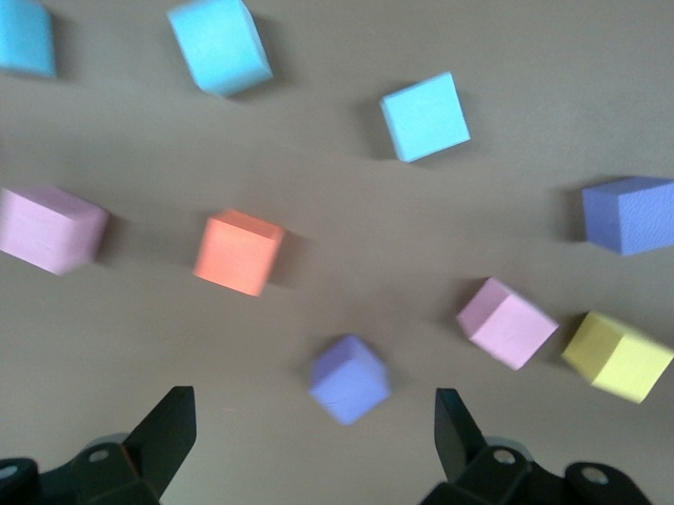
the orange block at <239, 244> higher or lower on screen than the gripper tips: Higher
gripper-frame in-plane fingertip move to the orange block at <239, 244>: Left 9 cm, up 5 cm
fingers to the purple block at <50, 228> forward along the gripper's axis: 24 cm
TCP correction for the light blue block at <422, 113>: Right 8 cm, up 17 cm
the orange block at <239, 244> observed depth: 39 cm
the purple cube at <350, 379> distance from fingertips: 28 cm
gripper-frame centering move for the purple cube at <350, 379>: Right 2 cm, down 9 cm
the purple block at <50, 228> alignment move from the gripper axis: Left 27 cm, up 7 cm
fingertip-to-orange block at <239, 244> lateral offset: Left 9 cm
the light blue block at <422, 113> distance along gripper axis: 21 cm
